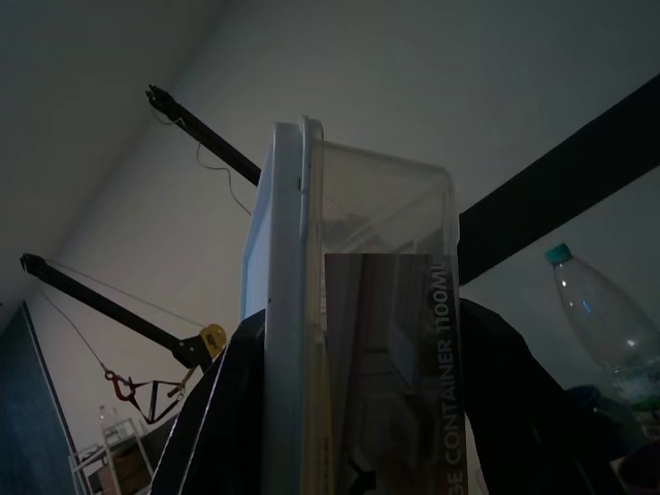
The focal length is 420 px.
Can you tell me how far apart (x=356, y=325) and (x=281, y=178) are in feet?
0.121

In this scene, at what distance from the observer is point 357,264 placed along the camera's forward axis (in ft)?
0.301

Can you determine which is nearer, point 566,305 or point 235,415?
point 235,415

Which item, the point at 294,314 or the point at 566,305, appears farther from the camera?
the point at 566,305

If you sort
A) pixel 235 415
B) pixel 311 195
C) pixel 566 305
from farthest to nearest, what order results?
pixel 566 305, pixel 311 195, pixel 235 415

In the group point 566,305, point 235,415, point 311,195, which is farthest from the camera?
point 566,305

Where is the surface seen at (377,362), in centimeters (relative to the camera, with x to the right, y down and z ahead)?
(1.0, 2.5, 8.6)

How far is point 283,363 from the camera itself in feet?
0.267

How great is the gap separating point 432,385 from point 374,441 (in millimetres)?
16

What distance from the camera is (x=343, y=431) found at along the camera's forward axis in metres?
0.081

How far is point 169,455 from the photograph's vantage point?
0.063 meters

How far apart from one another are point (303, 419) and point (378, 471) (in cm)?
1.8

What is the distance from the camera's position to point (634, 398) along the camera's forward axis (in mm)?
486

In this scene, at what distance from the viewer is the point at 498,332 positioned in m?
0.085

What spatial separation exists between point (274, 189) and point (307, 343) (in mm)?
35

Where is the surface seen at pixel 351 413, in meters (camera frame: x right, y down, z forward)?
(0.004, 0.034, 0.082)

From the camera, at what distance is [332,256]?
0.299 ft

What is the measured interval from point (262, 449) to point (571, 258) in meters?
0.579

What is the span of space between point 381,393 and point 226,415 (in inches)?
1.26

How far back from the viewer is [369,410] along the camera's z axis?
0.083 m

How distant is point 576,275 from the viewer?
0.534 meters

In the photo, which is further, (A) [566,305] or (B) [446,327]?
(A) [566,305]

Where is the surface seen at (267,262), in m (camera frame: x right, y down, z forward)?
(-0.014, 0.004, 0.090)
